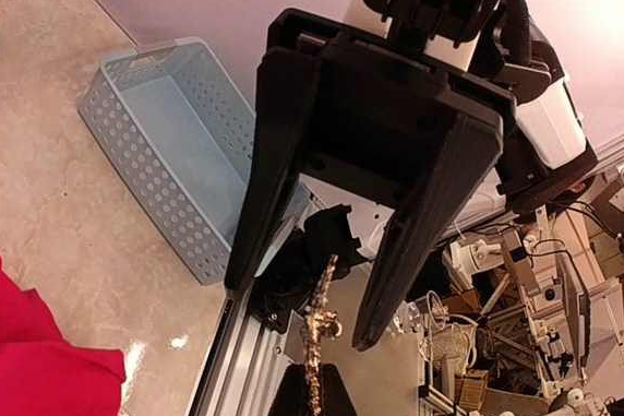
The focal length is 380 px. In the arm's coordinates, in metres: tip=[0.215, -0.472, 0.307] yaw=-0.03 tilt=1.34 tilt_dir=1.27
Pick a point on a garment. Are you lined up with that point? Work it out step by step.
Garment: pixel (27, 388)
Going straight down, the gripper lands at: (56, 406)
Offset right in the image ≈ -0.026 m
Offset up in the image ≈ 0.003 m
Image right, in the arm's axes = (cos(yaw), sin(yaw)) = (cos(-0.03), sin(-0.03)) = (1.000, -0.030)
Image up, in the arm's axes = (-sin(yaw), cos(yaw)) = (0.030, 1.000)
Move = offset right × image right + offset up × image up = -0.026 × (1.000, -0.030) + 0.003 × (0.030, 1.000) = (-0.026, 0.004) m
Target = tip + move = (0.215, -0.472) + (-0.026, 0.004) = (0.189, -0.468) m
Distance to move = √((-0.026)² + 0.004²) = 0.026 m
Lined up (within 0.02 m)? 0.026 ≥ 0.02, so no
